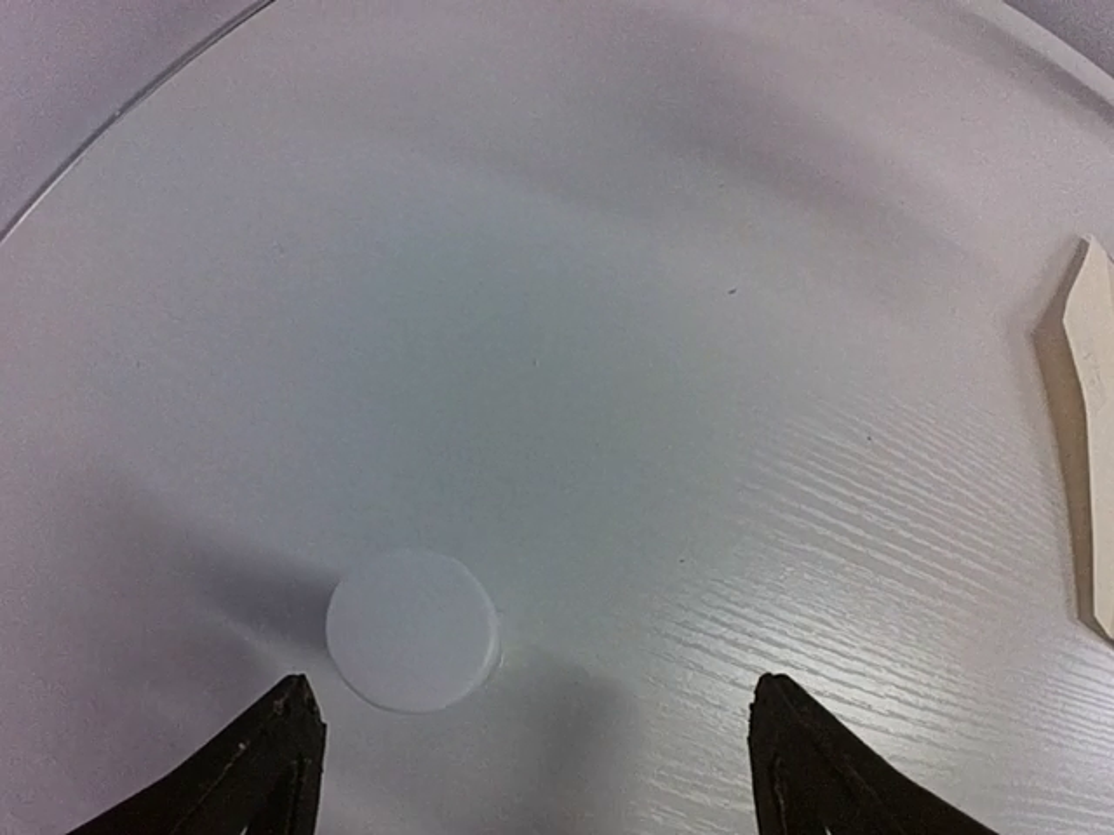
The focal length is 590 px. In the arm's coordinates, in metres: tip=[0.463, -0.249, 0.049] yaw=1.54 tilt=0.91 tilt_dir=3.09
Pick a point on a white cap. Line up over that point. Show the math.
White cap: pixel (411, 630)
Where the gripper would land: (534, 707)
Offset right in the image ≈ -0.016 m
Offset up in the image ≈ 0.011 m
Image right, in the arm's axes = (cos(yaw), sin(yaw)) = (cos(1.54), sin(1.54)) = (0.031, 1.000)
Image up, in the arm's axes = (-sin(yaw), cos(yaw)) = (-1.000, 0.031)
Move = offset right × image right + offset up × image up = -0.016 × (0.031, 1.000) + 0.011 × (-1.000, 0.031) = (-0.011, -0.016) m
Target = tip + move = (0.463, -0.249) + (-0.011, -0.016) = (0.452, -0.265) m
Distance to move = √((-0.011)² + (-0.016)²) = 0.019 m
Lined up already (within 0.02 m)? 0.019 < 0.02, so yes
